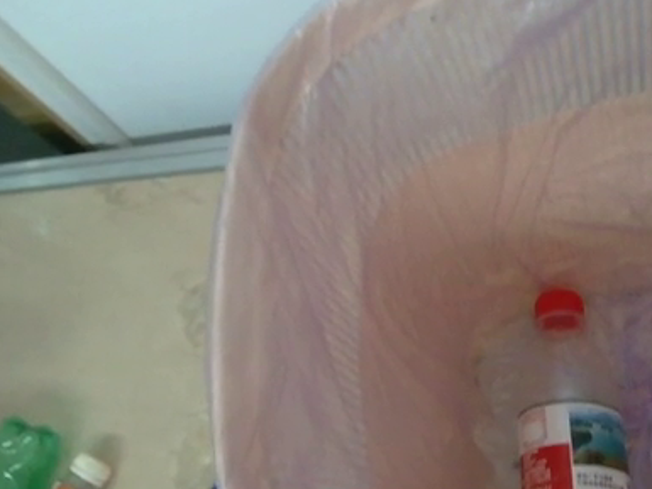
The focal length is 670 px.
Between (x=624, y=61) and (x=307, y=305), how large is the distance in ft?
0.544

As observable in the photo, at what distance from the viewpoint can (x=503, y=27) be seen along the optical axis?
262mm

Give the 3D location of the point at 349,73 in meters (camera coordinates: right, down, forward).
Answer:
(0.009, -0.066, 0.263)

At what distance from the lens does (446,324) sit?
417 millimetres

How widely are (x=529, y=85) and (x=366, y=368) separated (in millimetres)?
142

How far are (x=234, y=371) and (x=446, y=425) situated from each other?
8.30 inches

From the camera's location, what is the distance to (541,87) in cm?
28.8

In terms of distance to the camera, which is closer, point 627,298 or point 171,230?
point 627,298

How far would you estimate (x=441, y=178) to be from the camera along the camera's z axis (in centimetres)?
32.3

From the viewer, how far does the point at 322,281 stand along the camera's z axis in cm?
27.8

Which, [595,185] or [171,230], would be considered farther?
[171,230]

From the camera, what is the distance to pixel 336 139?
0.907 ft

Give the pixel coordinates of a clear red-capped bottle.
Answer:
(569, 440)

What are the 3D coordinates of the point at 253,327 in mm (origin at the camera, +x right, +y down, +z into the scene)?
(-24, 28, 221)

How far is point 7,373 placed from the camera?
67.7 cm

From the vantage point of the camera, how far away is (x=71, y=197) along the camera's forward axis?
2.504 feet

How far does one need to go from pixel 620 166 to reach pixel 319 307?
7.01 inches

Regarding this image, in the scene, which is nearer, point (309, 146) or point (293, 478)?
point (293, 478)
